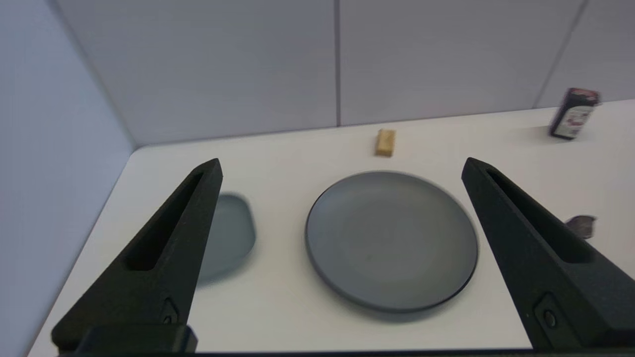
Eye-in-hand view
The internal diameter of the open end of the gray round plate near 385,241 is 204 millimetres.
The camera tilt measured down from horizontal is 44 degrees.
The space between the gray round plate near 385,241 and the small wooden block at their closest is 65 millimetres.
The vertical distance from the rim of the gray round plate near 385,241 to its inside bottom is 15 millimetres.
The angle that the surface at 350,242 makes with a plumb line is 87 degrees.
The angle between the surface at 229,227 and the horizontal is 4 degrees.
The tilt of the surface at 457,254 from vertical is 72 degrees.
